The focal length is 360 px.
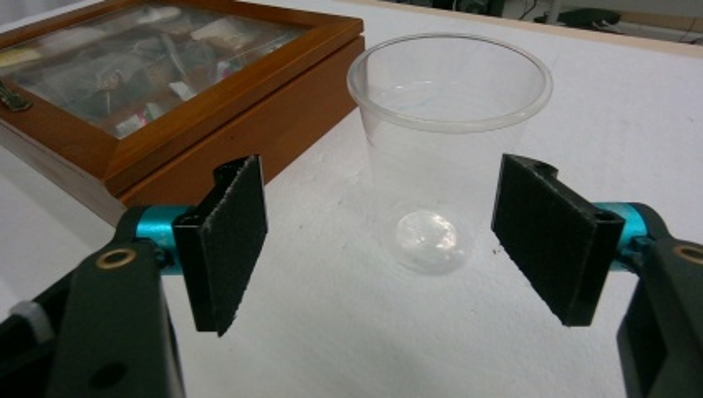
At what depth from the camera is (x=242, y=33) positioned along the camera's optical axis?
28.3 cm

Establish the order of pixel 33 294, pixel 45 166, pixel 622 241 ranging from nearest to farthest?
pixel 622 241 → pixel 33 294 → pixel 45 166

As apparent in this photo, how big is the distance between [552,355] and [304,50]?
209 mm

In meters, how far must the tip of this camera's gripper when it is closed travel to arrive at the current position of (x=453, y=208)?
0.038

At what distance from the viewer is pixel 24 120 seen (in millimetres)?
192

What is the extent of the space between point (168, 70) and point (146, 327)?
23.5 cm

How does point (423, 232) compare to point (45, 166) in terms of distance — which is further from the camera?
point (45, 166)

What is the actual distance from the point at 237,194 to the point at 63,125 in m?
0.157

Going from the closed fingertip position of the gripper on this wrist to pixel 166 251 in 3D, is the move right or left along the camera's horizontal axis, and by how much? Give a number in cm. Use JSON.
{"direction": "left", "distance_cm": 5.0}

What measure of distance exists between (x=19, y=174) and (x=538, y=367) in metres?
0.338

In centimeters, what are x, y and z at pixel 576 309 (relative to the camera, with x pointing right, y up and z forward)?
(5.1, -2.5, 8.0)

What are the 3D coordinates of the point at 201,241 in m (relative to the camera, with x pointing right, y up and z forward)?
(-0.030, -0.009, 0.073)

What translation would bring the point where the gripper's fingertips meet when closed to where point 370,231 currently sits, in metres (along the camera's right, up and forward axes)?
(0.002, -0.011, 0.086)

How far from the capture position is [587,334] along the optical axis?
151 millimetres

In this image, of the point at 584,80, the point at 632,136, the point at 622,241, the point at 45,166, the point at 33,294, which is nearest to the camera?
the point at 622,241

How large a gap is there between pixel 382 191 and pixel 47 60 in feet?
0.934

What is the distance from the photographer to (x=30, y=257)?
19.9cm

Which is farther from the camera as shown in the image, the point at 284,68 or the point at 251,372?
the point at 284,68

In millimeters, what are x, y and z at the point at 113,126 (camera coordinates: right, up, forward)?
(-132, 40, 198)

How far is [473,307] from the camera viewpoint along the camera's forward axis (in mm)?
163

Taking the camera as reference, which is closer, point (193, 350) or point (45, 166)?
point (193, 350)

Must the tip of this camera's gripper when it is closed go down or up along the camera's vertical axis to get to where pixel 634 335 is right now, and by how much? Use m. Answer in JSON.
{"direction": "down", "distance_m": 0.020}

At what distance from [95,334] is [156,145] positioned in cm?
13.4

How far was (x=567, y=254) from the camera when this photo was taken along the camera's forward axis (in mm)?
80

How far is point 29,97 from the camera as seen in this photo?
0.211 meters

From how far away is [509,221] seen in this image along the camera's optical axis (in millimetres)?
102

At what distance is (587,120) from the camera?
0.845 ft
